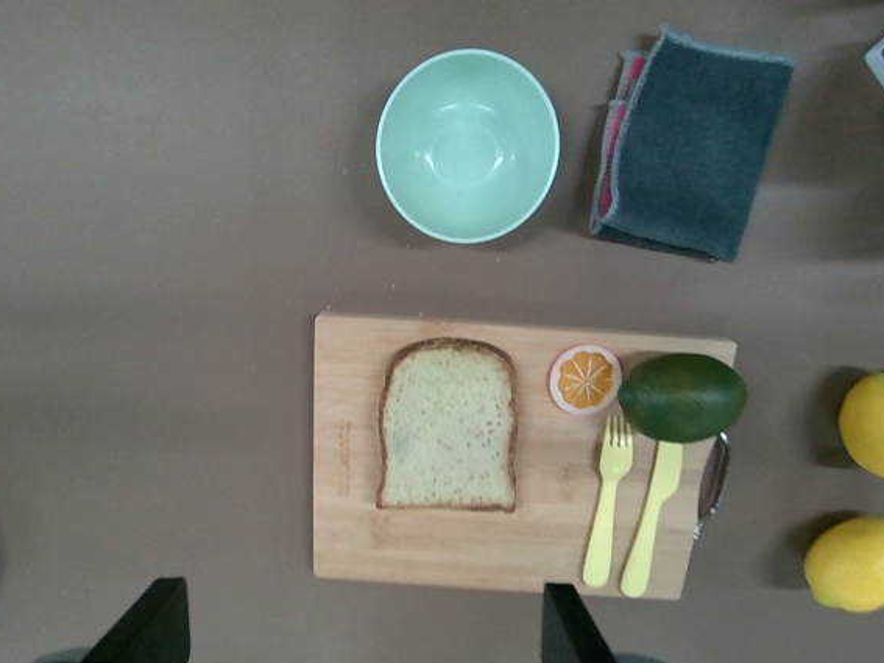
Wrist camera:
gripper aperture needed for the blue bowl at (466, 139)? In m, please. No need to be exact.
0.12
